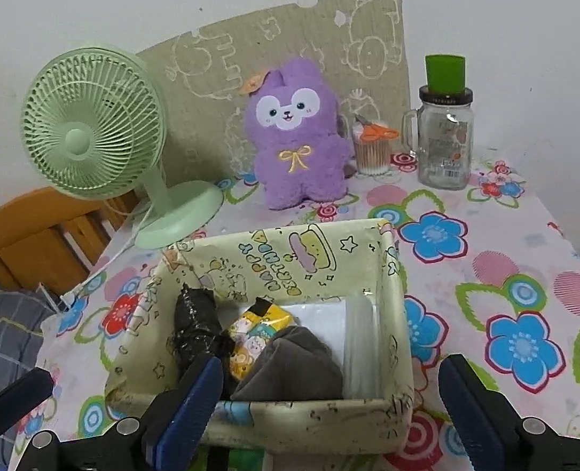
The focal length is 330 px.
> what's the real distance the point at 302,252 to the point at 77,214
25 inches
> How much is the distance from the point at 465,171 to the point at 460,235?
4 inches
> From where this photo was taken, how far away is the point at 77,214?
26 inches
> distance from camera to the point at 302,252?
11 inches
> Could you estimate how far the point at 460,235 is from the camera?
14 inches
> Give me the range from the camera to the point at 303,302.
12 inches
